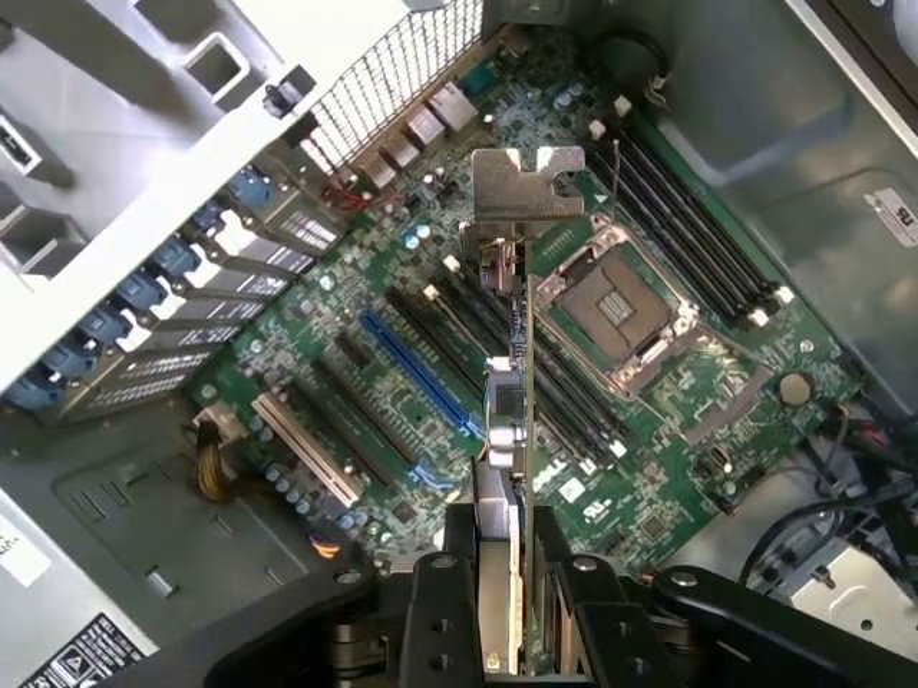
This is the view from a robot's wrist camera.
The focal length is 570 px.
> If you faced the camera, which of your ears, right or left, would be nearer to the CPU socket located at <623, 316>?
left
> Shove the CPU socket located at <623, 316> away from the perforated grille located at <370, 93>: does it go left or right in this picture?
right
